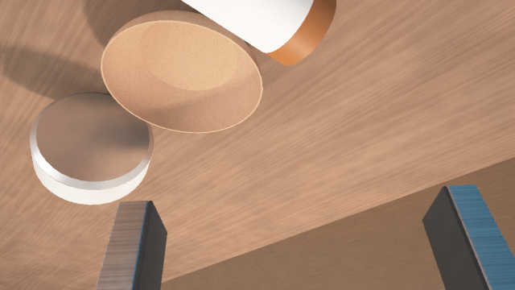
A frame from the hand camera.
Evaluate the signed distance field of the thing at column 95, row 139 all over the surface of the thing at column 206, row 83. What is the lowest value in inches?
0.8 inches
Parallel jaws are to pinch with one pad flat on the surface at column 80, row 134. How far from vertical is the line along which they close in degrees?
90°
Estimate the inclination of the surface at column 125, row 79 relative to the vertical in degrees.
34°
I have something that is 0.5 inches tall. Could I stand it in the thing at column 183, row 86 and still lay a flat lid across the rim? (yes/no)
yes
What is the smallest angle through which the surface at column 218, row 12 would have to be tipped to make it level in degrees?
21°
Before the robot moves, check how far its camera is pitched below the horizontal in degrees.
34°
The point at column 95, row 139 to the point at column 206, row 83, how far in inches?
3.6 inches
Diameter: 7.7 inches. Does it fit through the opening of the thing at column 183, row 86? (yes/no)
no
